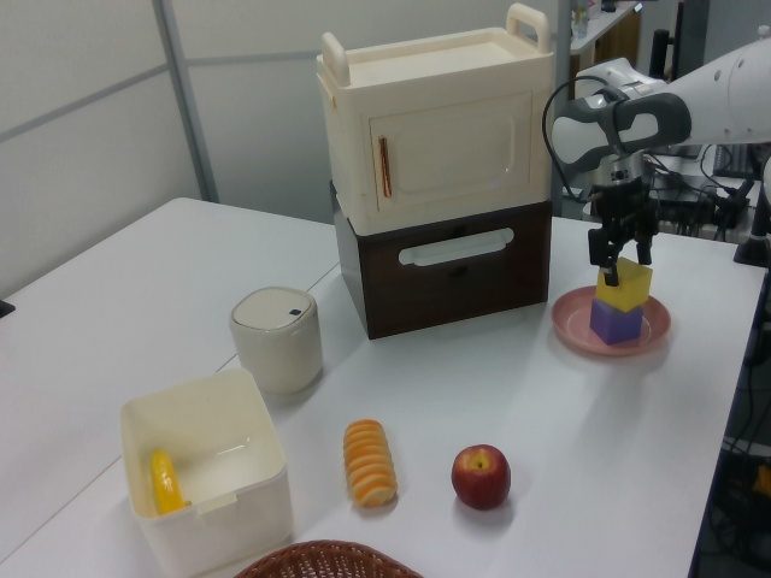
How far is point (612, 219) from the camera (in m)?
1.161
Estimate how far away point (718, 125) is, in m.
0.816
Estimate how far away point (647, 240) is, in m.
1.219
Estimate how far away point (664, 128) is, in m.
0.855
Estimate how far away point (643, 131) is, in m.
0.885
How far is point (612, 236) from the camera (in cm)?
117.1
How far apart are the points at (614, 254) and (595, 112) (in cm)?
29.3
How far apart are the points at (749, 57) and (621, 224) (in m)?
0.431
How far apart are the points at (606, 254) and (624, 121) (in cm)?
29.9
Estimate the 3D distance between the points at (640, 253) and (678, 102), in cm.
44.6
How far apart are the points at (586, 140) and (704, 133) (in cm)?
17.6
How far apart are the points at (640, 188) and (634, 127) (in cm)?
27.5
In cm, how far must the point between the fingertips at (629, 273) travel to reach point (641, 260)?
4.4
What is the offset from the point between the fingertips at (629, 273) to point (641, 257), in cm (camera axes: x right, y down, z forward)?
2.8, -2.9, 2.2
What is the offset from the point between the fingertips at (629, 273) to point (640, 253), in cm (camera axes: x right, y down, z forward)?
2.5, -3.5, 2.1
